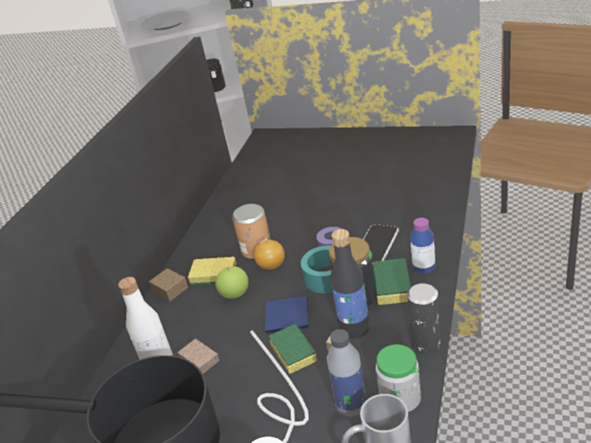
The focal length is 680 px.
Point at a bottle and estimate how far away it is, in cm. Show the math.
Location: (345, 375)
Opposite edges: (330, 375), (361, 370)
Span in pixels = sqrt((361 - 330)**2 + (375 - 370)**2) = 31 px
Actual span ~ 5.2 cm
Distance = focal length * actual span / span in pixels = 680 * 5.2 / 31 = 114.1 cm
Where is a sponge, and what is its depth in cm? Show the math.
Location: (391, 281)
Opposite edges: (376, 283), (408, 279)
Span in pixels = sqrt((408 - 376)**2 + (283 - 279)**2) = 32 px
Actual span ~ 6.6 cm
Distance = focal length * actual span / span in pixels = 680 * 6.6 / 32 = 140.2 cm
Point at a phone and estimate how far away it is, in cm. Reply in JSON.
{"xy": [380, 240], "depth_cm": 153.7}
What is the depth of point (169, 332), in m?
1.410
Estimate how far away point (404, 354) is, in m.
1.120
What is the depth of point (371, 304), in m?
1.364
